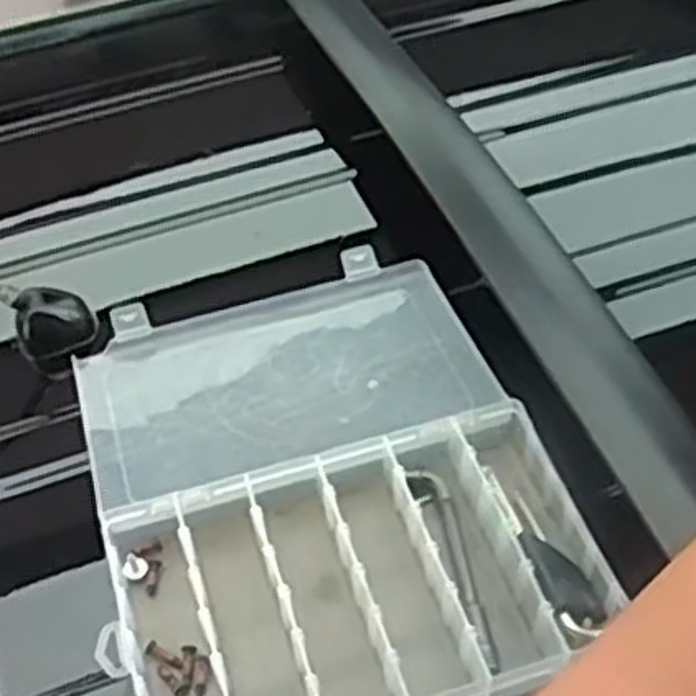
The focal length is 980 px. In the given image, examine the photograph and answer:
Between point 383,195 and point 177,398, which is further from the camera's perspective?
point 383,195

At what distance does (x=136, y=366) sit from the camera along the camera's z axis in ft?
2.340

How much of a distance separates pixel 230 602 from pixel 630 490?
251mm

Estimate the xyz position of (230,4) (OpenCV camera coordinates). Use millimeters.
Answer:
(-130, -377, 1134)

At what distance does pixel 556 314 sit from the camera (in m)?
0.702

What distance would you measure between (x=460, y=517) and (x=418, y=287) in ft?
0.677

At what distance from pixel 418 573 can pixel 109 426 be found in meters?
0.240

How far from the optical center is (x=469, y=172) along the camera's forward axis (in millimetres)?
799

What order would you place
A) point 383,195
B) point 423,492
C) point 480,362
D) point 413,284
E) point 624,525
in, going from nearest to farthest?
point 624,525
point 423,492
point 480,362
point 413,284
point 383,195

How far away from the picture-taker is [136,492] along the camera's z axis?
62.8 cm

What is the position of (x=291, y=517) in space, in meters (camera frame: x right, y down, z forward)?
(-0.037, 0.109, 0.627)

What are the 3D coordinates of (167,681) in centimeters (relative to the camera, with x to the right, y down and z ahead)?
(-10.4, 19.1, 54.5)

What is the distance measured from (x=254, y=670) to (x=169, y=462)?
157mm

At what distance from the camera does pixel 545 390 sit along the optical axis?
62.7 centimetres

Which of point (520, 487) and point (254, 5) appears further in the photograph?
point (254, 5)

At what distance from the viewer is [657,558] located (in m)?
0.546

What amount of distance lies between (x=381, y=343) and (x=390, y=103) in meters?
0.253

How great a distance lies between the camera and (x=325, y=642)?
0.566m

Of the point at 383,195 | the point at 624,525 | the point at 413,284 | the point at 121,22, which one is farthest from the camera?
the point at 121,22

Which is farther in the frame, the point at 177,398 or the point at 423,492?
the point at 177,398

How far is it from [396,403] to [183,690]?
24.0cm

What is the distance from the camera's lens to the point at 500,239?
73.2cm

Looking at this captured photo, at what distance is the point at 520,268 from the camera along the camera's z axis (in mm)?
715
